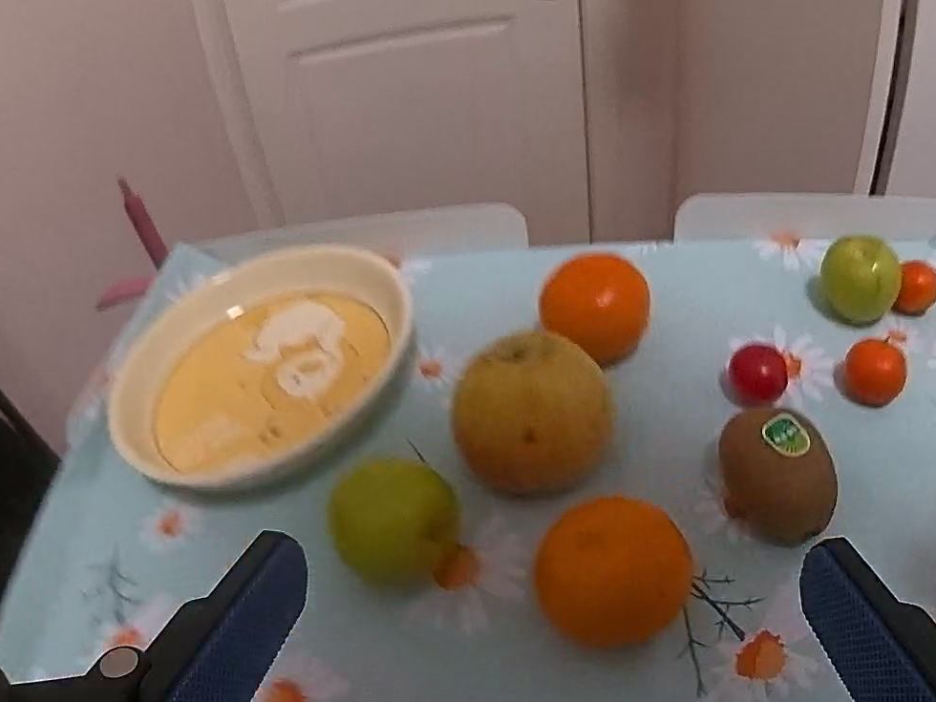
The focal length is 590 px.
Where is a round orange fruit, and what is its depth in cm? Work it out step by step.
Location: (611, 563)
Edges: (535, 592), (689, 553)
Apparent size = √((689 − 535)² + (592 − 553)²) = 159 px
Physical size ≈ 5.6 cm
Depth = focal length × physical size ÷ apparent size = 590 × 5.6 ÷ 159 = 20.8 cm
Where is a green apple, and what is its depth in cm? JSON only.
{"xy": [394, 517], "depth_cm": 20.7}
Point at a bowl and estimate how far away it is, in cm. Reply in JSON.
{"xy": [362, 275], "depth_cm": 36.3}
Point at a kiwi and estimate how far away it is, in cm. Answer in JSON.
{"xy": [776, 460], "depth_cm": 22.6}
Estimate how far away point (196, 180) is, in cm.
101.5
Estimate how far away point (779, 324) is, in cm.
34.0
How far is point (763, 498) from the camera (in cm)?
22.5
